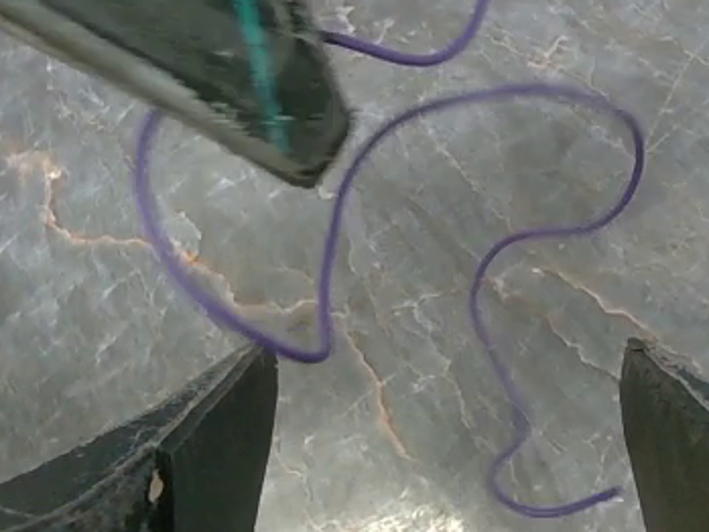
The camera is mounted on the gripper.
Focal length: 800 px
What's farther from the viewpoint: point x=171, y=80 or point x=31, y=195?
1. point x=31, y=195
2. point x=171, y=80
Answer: 1
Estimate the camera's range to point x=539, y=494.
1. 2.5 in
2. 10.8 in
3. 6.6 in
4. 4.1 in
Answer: 2
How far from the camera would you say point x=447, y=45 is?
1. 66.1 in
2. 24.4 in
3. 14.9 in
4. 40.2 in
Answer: 3
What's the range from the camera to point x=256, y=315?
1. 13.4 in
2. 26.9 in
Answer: 1
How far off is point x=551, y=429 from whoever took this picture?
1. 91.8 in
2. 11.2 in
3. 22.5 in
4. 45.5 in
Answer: 2
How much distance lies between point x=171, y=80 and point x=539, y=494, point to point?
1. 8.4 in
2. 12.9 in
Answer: 1
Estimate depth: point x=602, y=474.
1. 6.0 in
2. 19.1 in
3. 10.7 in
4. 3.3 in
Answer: 3
